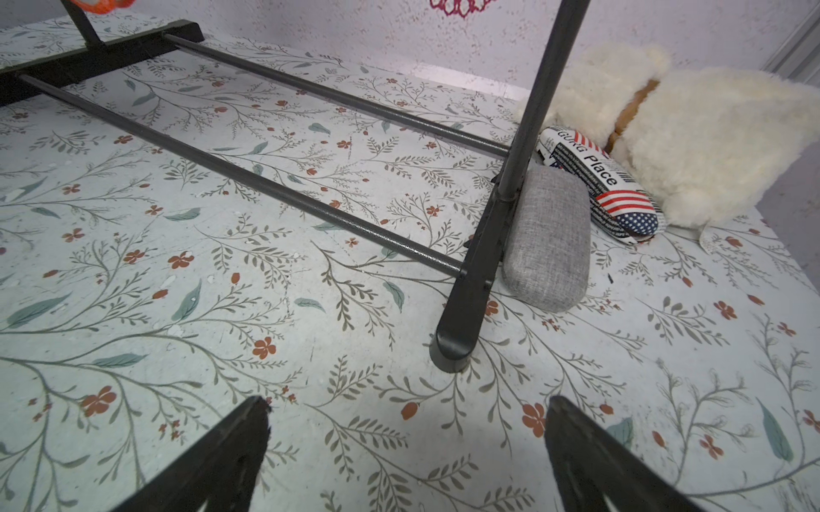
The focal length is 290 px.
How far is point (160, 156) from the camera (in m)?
0.30
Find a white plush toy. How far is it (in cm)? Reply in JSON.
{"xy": [721, 126], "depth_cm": 25.0}
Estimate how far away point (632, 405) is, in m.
0.19
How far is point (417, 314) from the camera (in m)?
0.22
